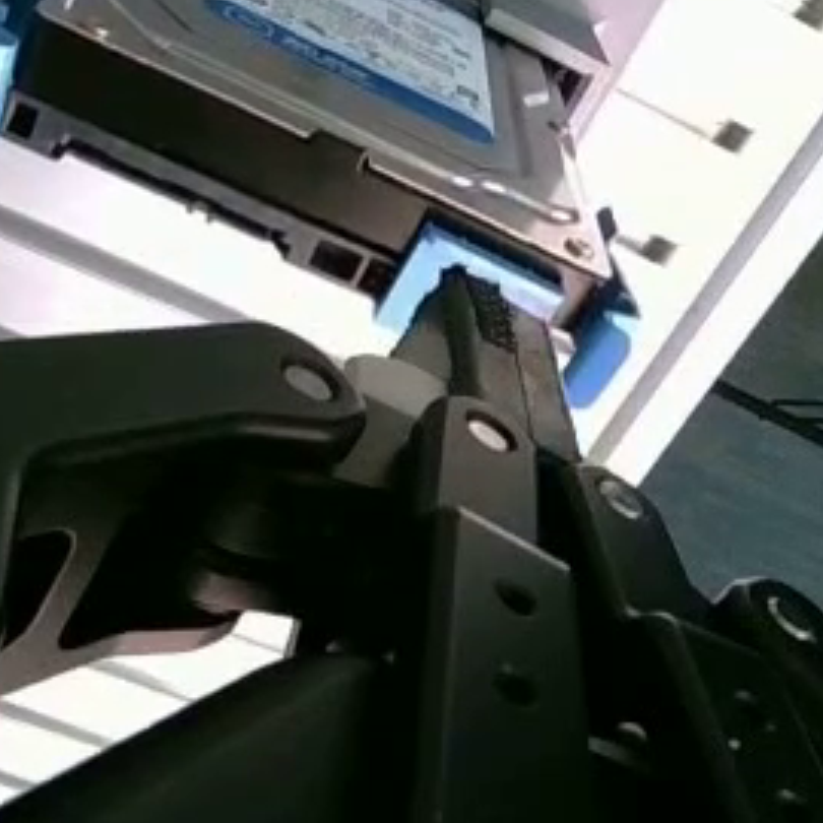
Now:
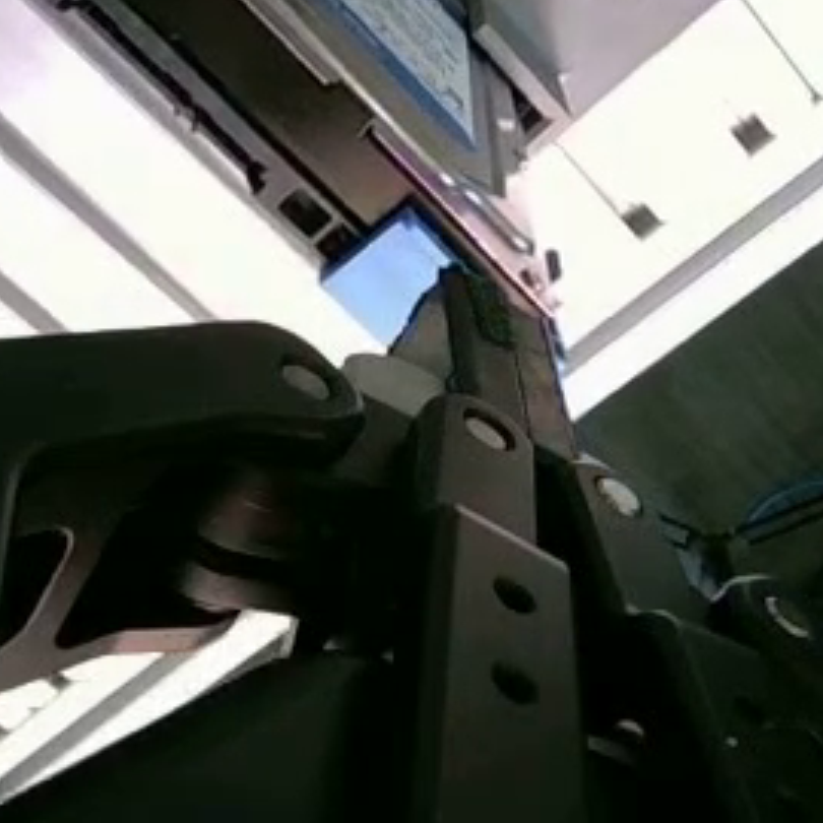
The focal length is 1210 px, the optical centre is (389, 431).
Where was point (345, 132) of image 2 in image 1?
[346, 174]
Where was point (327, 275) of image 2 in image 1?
[379, 310]
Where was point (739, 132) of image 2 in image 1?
[802, 13]
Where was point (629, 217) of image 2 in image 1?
[721, 138]
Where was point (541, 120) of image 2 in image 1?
[580, 79]
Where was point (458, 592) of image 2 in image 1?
on the gripper
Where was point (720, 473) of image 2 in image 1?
out of view
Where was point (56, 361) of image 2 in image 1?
on the gripper
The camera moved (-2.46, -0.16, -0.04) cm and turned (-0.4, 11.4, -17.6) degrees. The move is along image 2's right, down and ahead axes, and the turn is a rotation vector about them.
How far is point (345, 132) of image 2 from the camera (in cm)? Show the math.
Match in image 1: (346, 174)
Lens distortion: small
With the camera's turn undone = (346, 174) rotated by (0.4, -11.4, 17.6) degrees = (188, 122)
Disparity in x = 188 − 345 = -157 px
Pixels from centre = 188 − 389 = -201 px
Depth = (focal length × move right − pixels from centre × move ahead) ÷ disparity = (1210 × (-2.46) − (-201) × (-0.04)) ÷ (-157) = (-2976.6 − 8.04) ÷ (-157) = -2984.64 ÷ (-157) = 19.0 cm
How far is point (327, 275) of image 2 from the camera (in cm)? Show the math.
Match in image 1: (379, 310)
Lens distortion: small
With the camera's turn undone = (379, 310) rotated by (0.4, -11.4, 17.6) degrees = (178, 265)
Disparity in x = 178 − 327 = -149 px
Pixels from centre = 178 − 389 = -211 px
Depth = (focal length × move right − pixels from centre × move ahead) ÷ disparity = (1210 × (-2.46) − (-211) × (-0.04)) ÷ (-149) = (-2976.6 − 8.44) ÷ (-149) = -2985.04 ÷ (-149) = 20.0 cm
